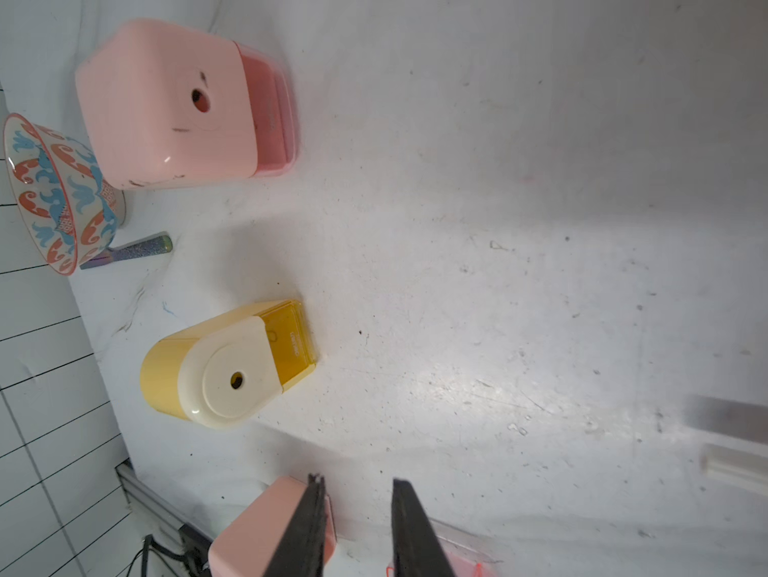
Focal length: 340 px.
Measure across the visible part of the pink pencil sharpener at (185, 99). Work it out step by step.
True size ≈ 9.4 cm
Endpoints: (83, 113), (287, 87)
Apparent size = √((287 − 83)² + (113 − 87)²) = 206 px
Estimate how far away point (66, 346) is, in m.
0.516
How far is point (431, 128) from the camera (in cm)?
14.9
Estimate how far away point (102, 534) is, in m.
0.571
